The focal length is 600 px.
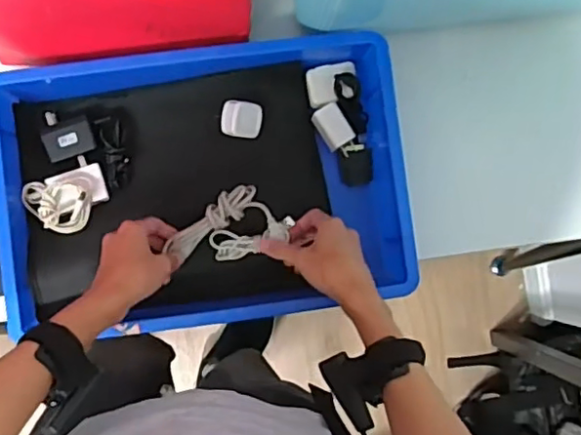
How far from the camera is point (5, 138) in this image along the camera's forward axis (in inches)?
24.94

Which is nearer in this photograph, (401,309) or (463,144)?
(463,144)

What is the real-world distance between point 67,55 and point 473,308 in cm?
114.1

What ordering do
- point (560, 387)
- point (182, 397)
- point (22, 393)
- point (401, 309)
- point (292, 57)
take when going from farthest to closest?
1. point (401, 309)
2. point (560, 387)
3. point (292, 57)
4. point (182, 397)
5. point (22, 393)

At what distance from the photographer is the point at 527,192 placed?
757 millimetres

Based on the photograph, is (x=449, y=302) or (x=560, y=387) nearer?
(x=560, y=387)

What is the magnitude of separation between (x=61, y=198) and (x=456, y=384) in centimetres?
114.9

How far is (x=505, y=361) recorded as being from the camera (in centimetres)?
141.3

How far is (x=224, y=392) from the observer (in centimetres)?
60.1

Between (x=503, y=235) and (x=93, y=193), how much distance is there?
50.0cm

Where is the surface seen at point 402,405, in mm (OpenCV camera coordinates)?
(93, 156, 505)

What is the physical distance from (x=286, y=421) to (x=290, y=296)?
0.127 meters

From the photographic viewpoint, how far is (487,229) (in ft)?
2.541

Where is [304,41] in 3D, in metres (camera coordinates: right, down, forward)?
(0.015, -0.200, 0.687)

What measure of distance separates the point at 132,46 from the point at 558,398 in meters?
1.150

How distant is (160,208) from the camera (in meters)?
0.708

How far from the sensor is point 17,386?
1.471ft

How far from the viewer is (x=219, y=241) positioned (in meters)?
0.692

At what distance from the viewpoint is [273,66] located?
2.306 ft

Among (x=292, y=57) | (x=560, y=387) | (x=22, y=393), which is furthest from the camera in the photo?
(x=560, y=387)

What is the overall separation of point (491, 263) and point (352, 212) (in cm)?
87.4

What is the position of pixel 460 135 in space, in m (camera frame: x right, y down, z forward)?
(0.216, -0.105, 0.780)

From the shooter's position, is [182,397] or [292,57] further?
[292,57]
